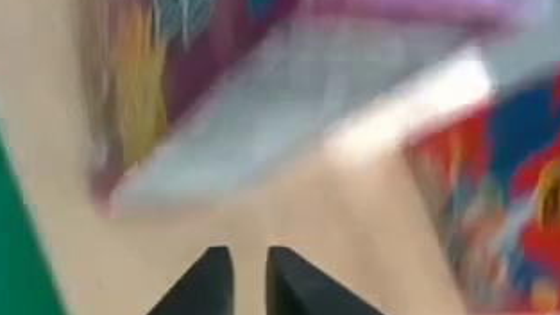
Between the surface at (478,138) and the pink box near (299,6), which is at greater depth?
The more distant is the surface at (478,138).

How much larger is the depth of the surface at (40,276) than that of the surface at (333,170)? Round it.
Around 3 inches, I think.

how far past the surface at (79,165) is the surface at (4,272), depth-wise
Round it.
Looks like 4 inches.

